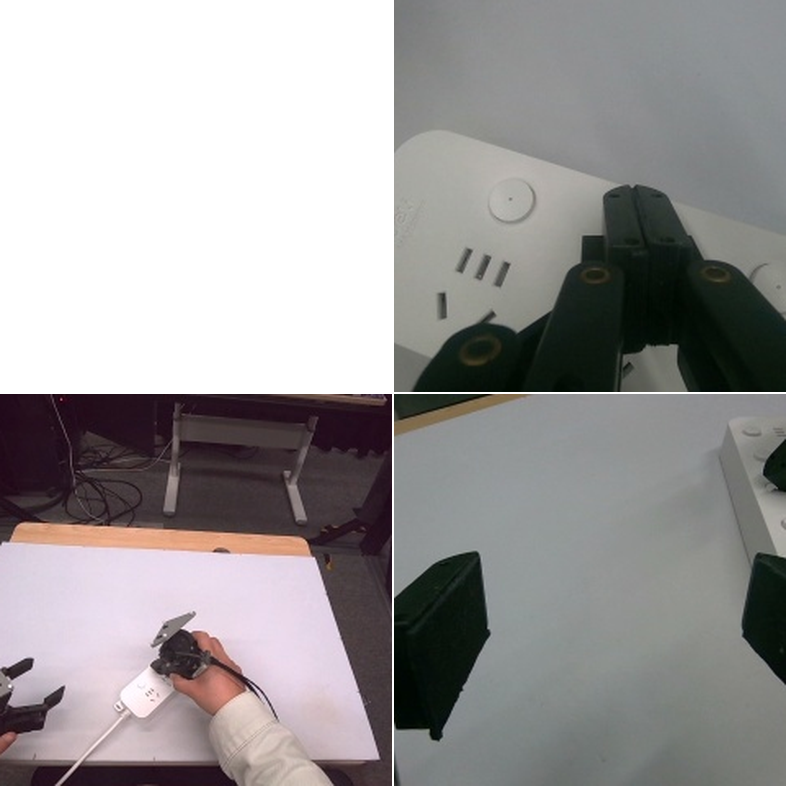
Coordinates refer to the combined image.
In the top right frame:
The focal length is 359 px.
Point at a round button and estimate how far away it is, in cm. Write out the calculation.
Position in the image: (512, 200)
Opposite edges: (488, 200), (534, 200)
Size in the image = 534 - 488 = 46 px
Physical size ~ 1.5 cm
Depth = focal length * physical size / size in the image = 359 * 1.5 / 46 = 11.7 cm
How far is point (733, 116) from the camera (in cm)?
16.1
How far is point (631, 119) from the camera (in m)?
0.162
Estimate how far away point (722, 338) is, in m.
0.055
